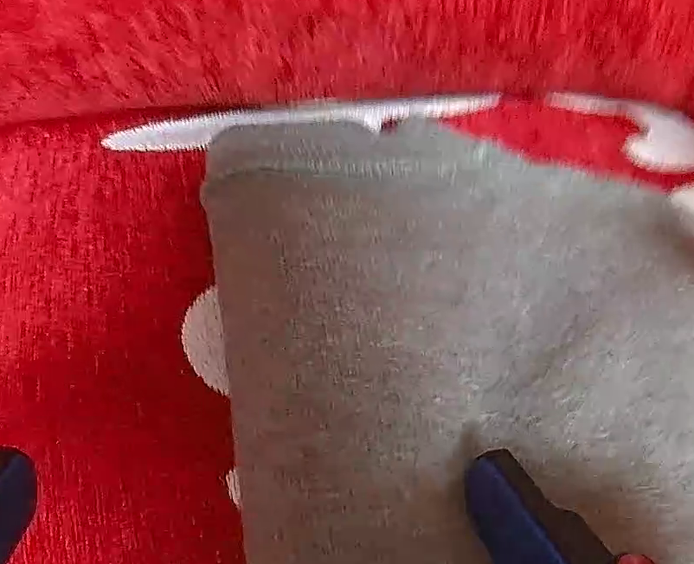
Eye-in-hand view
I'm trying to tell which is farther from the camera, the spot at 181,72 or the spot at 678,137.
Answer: spot at 678,137
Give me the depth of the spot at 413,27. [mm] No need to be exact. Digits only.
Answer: 151
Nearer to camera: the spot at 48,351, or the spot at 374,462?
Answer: spot at 374,462
